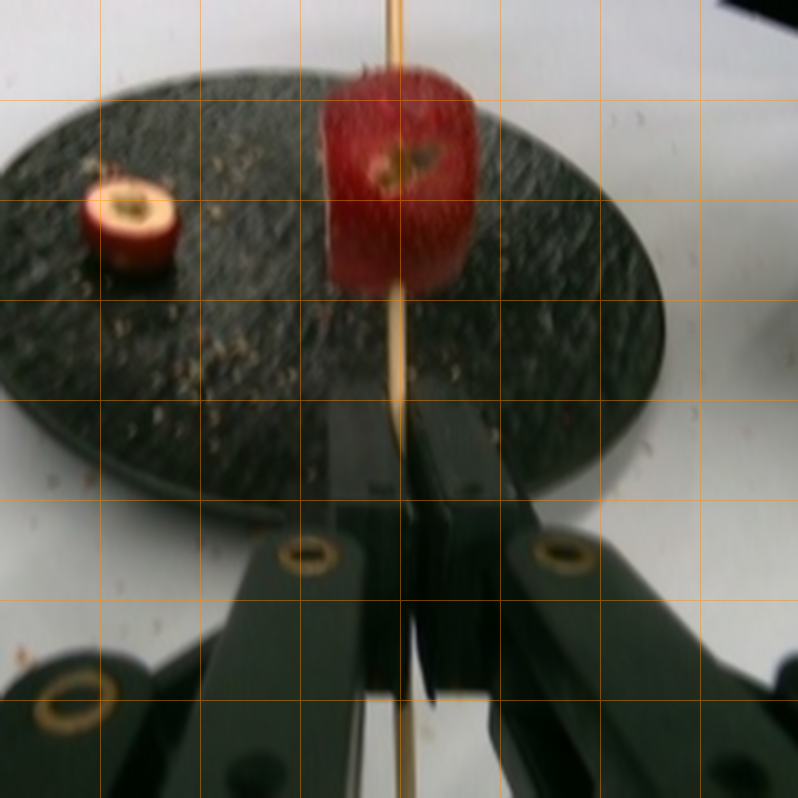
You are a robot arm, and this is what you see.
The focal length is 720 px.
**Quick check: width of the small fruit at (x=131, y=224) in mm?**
27

